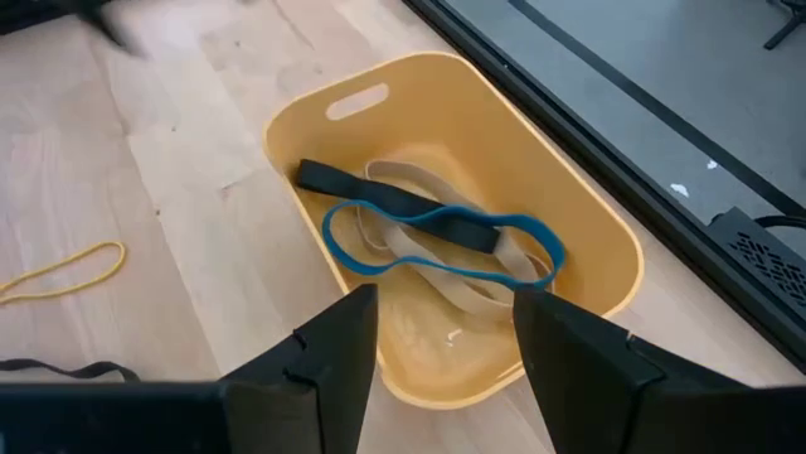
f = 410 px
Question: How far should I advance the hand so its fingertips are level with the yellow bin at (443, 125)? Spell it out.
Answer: twenty-two centimetres

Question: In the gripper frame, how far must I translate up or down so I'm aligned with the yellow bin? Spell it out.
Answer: up: two centimetres

